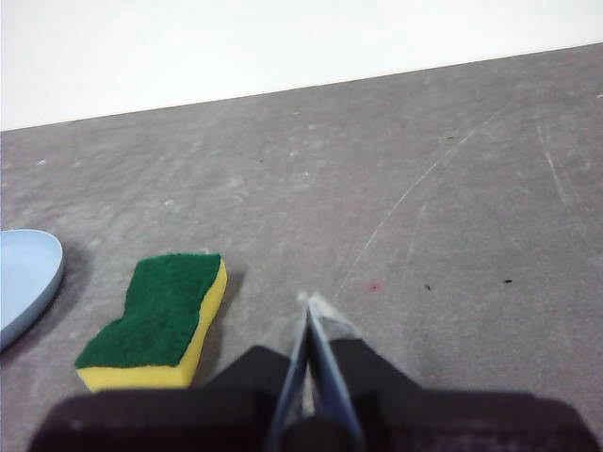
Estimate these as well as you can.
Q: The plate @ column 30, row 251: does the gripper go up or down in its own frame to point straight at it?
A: In the gripper's own frame, the vertical direction toward the plate @ column 30, row 251 is down.
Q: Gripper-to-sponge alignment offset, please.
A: 94 mm left and 88 mm down in the tool frame.
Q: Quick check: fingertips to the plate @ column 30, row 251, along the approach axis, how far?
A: That'd be 247 mm.
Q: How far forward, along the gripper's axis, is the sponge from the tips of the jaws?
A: Around 94 mm to go.
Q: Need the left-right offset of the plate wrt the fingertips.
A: 259 mm left to line up with the plate.
